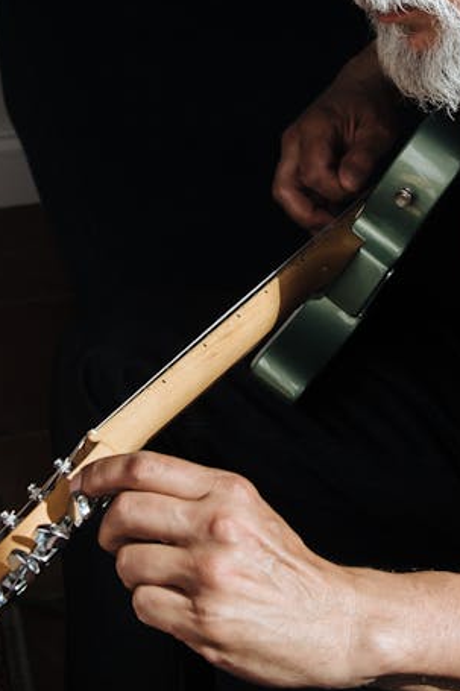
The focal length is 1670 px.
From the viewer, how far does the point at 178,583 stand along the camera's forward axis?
1.14 m

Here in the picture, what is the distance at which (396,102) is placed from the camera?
5.57 feet

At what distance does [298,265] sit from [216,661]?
0.43 metres

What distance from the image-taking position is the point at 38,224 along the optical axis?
250cm

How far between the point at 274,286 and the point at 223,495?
0.35 meters

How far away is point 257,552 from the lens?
112 centimetres

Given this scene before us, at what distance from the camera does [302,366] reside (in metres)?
1.55

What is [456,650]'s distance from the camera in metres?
1.15

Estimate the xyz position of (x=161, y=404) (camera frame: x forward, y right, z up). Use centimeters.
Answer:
(129, -5, -5)

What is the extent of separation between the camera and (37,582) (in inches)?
77.3

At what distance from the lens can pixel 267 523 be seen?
1139mm

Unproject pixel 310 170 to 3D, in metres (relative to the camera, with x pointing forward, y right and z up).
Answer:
(1.66, 0.08, 0.17)

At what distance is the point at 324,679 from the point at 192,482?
0.16 meters

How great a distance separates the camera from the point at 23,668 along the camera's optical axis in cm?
186

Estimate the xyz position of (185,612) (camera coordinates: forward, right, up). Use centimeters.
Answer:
(113, -3, -18)

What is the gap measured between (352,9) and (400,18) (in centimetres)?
78
